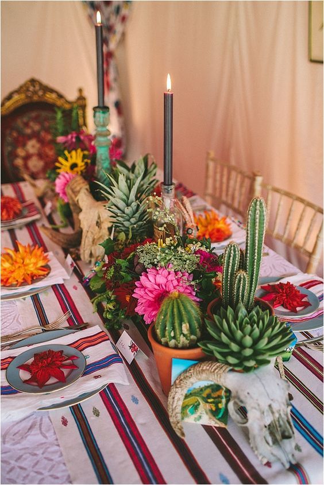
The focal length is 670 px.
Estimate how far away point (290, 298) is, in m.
1.664
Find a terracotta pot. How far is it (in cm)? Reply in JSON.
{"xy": [168, 357], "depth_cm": 134.0}
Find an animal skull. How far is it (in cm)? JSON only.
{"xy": [255, 402], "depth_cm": 124.1}
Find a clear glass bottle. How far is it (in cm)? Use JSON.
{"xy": [168, 216], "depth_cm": 157.0}
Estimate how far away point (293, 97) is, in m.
2.736
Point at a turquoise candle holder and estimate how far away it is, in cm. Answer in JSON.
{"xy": [102, 143], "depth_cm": 200.7}
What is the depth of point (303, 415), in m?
1.358
